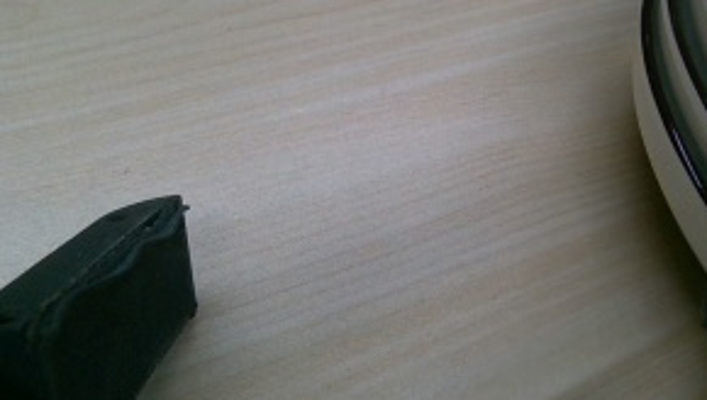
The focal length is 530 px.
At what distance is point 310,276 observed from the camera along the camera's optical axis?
0.358ft

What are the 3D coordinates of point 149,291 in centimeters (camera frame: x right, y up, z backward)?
(-2.8, -1.3, -7.6)

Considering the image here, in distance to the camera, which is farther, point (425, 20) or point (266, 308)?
point (425, 20)

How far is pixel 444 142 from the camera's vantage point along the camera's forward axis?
5.19 inches

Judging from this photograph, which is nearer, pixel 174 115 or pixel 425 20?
pixel 174 115

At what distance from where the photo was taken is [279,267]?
0.11m

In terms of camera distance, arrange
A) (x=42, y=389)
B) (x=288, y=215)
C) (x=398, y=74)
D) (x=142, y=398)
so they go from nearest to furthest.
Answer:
(x=42, y=389) → (x=142, y=398) → (x=288, y=215) → (x=398, y=74)

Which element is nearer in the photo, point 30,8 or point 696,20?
point 696,20

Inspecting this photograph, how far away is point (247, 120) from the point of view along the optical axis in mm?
127

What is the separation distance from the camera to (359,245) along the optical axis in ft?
0.38

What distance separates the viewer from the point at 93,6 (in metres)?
0.14

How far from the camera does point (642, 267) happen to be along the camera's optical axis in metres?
0.12

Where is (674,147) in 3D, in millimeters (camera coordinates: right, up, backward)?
(64, 11, -100)

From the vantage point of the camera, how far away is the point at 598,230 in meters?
0.12

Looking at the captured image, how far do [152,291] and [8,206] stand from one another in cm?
5.2

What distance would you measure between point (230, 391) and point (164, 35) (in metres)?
0.09

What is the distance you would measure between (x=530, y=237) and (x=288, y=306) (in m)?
0.06

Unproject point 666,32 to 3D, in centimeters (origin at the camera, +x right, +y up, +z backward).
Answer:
(6.6, 3.5, -10.5)

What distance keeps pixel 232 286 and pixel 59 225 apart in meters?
0.04

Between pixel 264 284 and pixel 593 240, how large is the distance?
78 mm

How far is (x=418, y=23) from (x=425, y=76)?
0.02 meters

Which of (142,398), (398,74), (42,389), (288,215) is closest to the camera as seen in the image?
(42,389)

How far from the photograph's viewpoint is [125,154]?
0.386 ft
